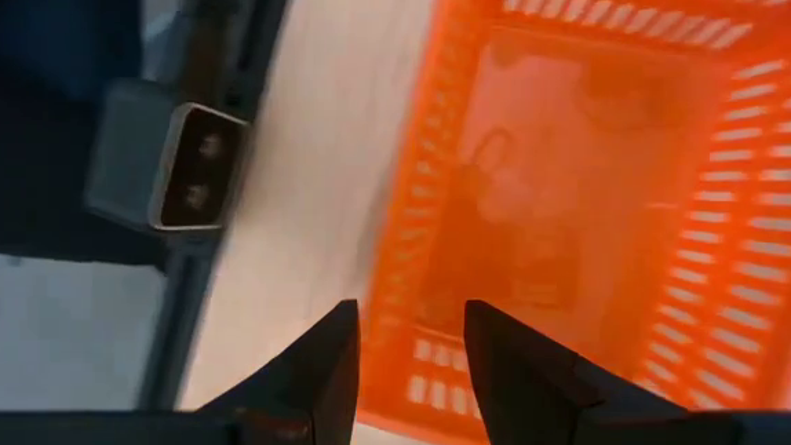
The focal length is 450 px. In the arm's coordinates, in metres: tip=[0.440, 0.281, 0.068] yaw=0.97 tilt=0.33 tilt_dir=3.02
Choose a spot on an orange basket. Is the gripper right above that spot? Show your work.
Orange basket: pixel (607, 182)
Spot straight below the gripper: (431, 274)
Offset right in the image ≈ 0.065 m
Offset up in the image ≈ 0.036 m
Image right, in the arm's axes = (cos(yaw), sin(yaw)) = (cos(0.97), sin(0.97)) = (0.565, 0.825)
Image up, in the arm's axes = (-sin(yaw), cos(yaw)) = (-0.825, 0.565)
Move = offset right × image right + offset up × image up = 0.065 × (0.565, 0.825) + 0.036 × (-0.825, 0.565) = (0.007, 0.074) m
Target = tip + move = (0.440, 0.281) + (0.007, 0.074) = (0.447, 0.355) m
Length of the move = √(0.007² + 0.074²) = 0.074 m
Lined up (within 0.02 m)? 0.074 ≥ 0.02, so no
